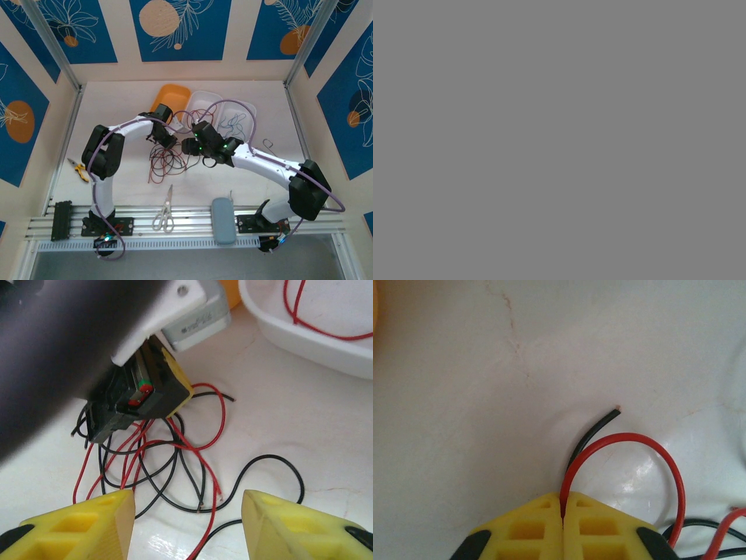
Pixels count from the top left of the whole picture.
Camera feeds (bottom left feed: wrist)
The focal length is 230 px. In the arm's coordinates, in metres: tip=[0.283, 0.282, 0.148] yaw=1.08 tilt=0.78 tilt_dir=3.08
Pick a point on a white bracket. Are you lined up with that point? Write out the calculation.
White bracket: pixel (175, 303)
Going straight down, the gripper lands at: (241, 486)
Offset right in the image ≈ -0.008 m
Offset up in the image ≈ 0.099 m
Image right, in the arm's axes = (cos(yaw), sin(yaw)) = (cos(1.08), sin(1.08)) = (0.471, 0.882)
Image up, in the arm's axes = (-sin(yaw), cos(yaw)) = (-0.882, 0.471)
Move = offset right × image right + offset up × image up = -0.008 × (0.471, 0.882) + 0.099 × (-0.882, 0.471) = (-0.091, 0.040) m
Goal = tip + move = (0.283, 0.282) + (-0.091, 0.040) = (0.192, 0.322) m
Length of the move = √((-0.091)² + 0.040²) = 0.099 m
Lined up (within 0.02 m)? 0.099 ≥ 0.02, so no
